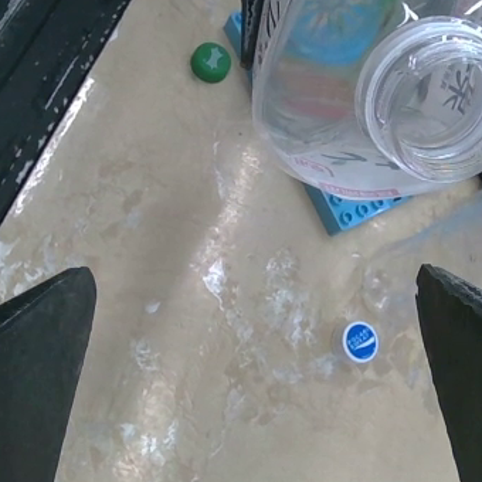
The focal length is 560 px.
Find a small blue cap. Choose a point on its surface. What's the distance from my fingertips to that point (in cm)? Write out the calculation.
Where the fingertips would meet: at (254, 281), depth ~ 14.9 cm
Small blue cap: at (359, 336), depth ~ 39.6 cm
Forward = object depth - fingertip depth = 39.6 - 14.9 = 24.7 cm
Right of the fingertips ~ 7.2 cm
Down from the fingertips ~ 6.9 cm
Straight-line distance = sqrt(forward**2 + right**2 + down**2) = sqrt(24.7**2 + 7.2**2 + 6.9**2) = 26.6 cm
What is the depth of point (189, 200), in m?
0.395
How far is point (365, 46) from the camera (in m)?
0.133
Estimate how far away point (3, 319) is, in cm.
10.4
